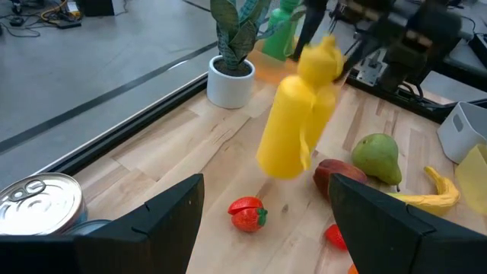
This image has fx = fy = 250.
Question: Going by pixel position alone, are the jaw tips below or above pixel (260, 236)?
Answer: Above.

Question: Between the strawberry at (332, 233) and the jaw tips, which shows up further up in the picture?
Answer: The jaw tips.

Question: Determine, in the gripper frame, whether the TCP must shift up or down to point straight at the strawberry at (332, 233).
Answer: Down.

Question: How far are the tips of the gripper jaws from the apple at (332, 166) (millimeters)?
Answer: 302 millimeters.

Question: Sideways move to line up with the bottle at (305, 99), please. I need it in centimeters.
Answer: Right: 5.6 centimeters.

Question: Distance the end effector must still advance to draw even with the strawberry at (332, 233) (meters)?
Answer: 0.179 meters.

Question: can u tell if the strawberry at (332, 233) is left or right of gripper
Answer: Right.

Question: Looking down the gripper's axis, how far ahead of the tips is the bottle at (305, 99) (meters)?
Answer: 0.175 meters.

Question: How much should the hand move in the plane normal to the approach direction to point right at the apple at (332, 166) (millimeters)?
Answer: Right: 124 millimeters, down: 115 millimeters.

